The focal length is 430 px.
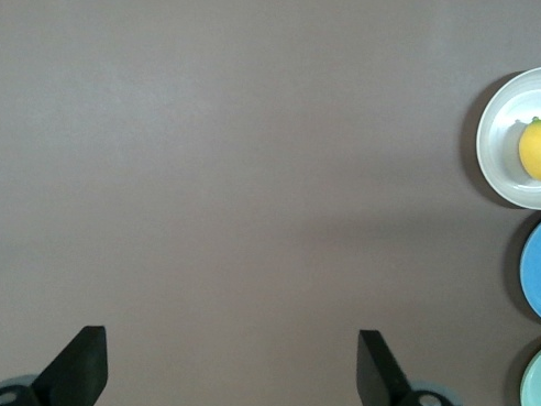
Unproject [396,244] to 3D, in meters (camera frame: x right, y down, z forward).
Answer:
(0.186, 0.061, 0.638)

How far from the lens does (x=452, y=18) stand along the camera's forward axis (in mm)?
587

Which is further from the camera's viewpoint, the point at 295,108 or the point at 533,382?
the point at 533,382

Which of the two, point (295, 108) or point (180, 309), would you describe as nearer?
point (295, 108)

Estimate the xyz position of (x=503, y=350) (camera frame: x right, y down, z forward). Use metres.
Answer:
(0.357, 0.226, 0.666)

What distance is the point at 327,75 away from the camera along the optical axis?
59.7cm

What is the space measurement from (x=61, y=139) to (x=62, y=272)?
0.653 feet

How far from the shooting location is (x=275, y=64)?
59.3 cm

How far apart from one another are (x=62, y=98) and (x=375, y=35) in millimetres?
452

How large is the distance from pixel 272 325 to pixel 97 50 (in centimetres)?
47.5

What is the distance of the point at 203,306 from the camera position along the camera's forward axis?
2.119 ft

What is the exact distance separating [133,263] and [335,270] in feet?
0.99

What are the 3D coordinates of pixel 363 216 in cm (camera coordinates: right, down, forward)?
(13.6, 1.9, 63.0)

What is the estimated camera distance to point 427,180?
0.62 metres

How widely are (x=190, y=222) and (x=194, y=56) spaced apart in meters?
0.24

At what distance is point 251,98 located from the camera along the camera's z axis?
1.968 feet

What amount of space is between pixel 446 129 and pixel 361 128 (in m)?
0.12

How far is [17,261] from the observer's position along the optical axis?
0.63 metres

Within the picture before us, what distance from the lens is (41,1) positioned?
22.55 inches

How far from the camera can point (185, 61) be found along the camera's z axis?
59.0 centimetres

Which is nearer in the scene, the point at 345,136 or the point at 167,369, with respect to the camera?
the point at 345,136
